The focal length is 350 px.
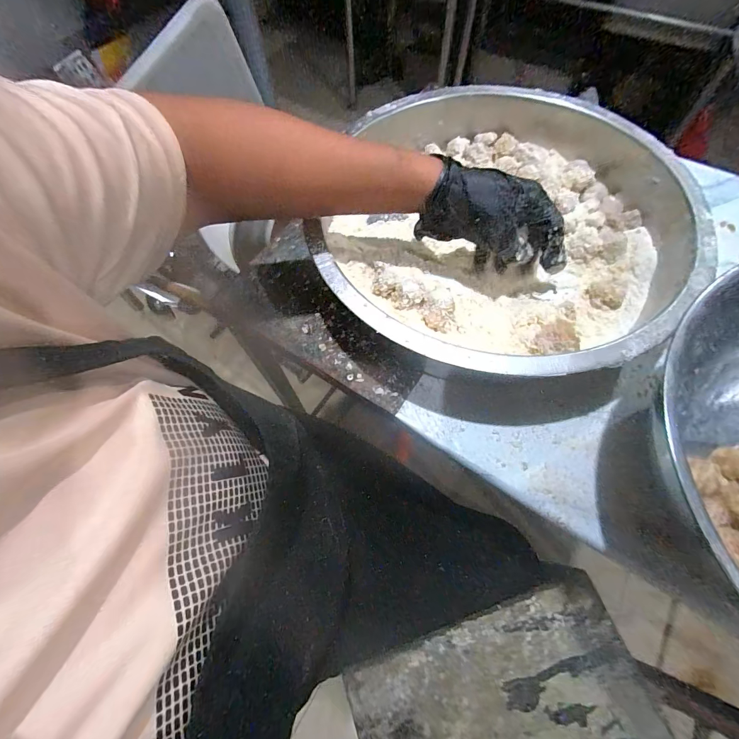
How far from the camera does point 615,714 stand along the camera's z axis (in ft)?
1.157

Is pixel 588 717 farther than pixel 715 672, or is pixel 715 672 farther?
pixel 715 672

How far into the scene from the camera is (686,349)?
29.9 centimetres

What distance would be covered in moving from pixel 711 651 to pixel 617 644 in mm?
902

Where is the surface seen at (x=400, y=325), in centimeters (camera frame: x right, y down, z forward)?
(2.5, -3.6, 29.0)

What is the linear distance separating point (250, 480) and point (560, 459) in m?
0.263

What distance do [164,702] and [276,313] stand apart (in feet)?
1.044

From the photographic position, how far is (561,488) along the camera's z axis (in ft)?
0.997

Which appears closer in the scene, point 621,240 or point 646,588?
point 621,240

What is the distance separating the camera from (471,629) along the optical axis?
1.257 ft

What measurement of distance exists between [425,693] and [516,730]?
0.092 metres

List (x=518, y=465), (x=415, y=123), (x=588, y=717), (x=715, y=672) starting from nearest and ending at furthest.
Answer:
1. (x=518, y=465)
2. (x=588, y=717)
3. (x=415, y=123)
4. (x=715, y=672)

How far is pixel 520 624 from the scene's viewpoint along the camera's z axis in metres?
0.384

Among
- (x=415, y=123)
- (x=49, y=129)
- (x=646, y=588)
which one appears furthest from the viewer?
(x=646, y=588)

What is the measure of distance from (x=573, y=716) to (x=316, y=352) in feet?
1.458

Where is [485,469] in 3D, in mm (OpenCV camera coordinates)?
(102, 89, 313)

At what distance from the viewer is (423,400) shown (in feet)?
1.130

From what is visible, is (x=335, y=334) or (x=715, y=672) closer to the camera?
(x=335, y=334)

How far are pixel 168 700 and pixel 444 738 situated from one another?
1.118 ft

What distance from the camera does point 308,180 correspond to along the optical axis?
27.7cm

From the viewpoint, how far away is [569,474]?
0.308m

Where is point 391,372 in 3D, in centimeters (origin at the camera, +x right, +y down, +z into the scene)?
(2.2, 0.3, 35.5)

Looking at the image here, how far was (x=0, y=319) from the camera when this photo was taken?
144 mm
